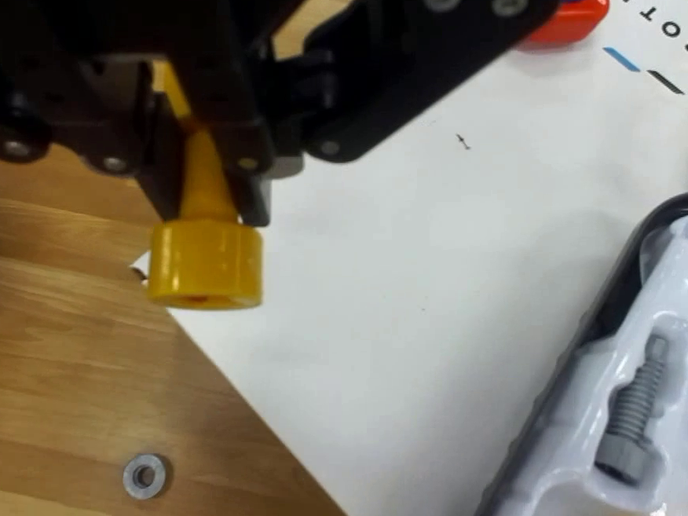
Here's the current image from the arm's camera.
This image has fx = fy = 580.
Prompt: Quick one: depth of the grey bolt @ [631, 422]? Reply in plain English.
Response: Its depth is about 7.7 inches.

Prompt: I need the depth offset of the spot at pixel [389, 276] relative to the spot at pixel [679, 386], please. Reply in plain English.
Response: Looks like 2.6 inches.

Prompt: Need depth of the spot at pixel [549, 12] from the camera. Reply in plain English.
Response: 3.4 inches from the camera.

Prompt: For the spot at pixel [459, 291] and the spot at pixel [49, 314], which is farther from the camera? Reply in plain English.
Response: The spot at pixel [49, 314] is further away.

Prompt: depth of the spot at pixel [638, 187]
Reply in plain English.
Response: It's about 11.7 inches away.

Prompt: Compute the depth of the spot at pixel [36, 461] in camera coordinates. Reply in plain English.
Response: Looks like 12.8 inches.

